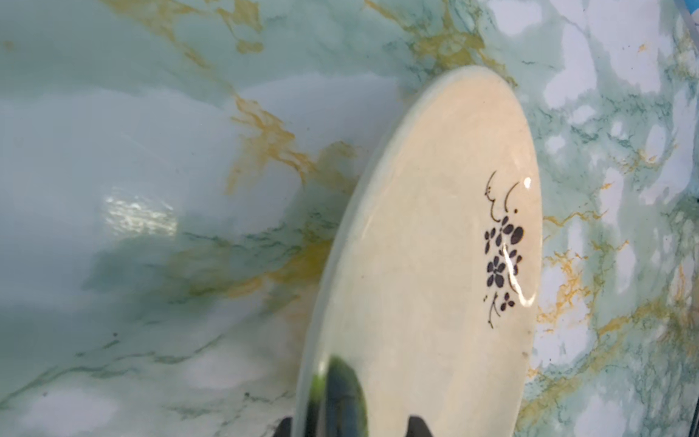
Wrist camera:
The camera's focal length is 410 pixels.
Would the point at column 670, row 242 be farther from the viewpoint than the point at column 315, row 54? Answer yes or no. Yes
Say the depth of the point at column 92, row 427. Around 3.8 inches
Is the point at column 303, row 262 set back farther from the camera than the point at column 615, row 307? Answer yes or no. No
In this picture, how far from the camera is the point at column 130, row 198? Around 3.6 inches
